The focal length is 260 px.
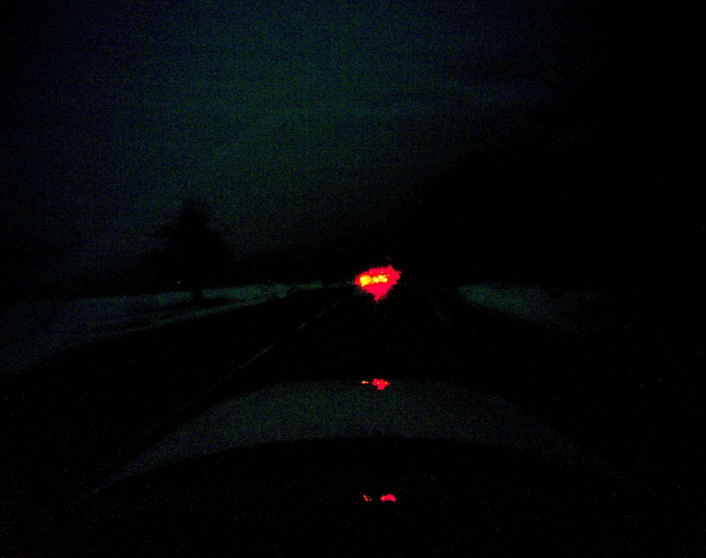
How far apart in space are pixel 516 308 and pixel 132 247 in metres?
15.2

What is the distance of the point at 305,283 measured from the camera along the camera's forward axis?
34327mm

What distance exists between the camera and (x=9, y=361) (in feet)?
14.7

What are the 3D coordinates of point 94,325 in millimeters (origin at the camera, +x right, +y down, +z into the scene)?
(-9075, 1645, 9095)

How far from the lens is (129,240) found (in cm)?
780

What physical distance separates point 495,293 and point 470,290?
597cm

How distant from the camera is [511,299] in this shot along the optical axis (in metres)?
14.1

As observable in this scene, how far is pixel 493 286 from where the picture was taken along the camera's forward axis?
23.9 metres

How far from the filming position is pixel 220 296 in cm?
2050

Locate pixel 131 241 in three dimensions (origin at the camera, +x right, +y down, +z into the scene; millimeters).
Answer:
(-6731, -1053, 7861)

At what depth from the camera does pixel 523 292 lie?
53.5 feet

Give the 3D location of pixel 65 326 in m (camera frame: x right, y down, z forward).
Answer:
(-9.80, 1.63, 8.85)

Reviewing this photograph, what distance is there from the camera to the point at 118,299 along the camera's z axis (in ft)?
25.3

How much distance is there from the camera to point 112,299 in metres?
7.62
